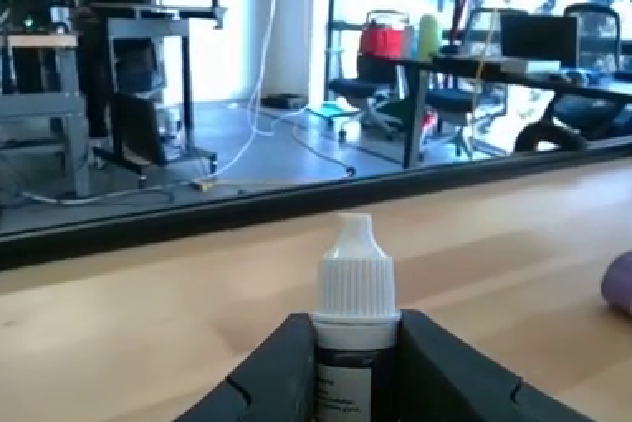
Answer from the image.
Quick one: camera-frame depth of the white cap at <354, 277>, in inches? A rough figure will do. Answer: 4 inches.
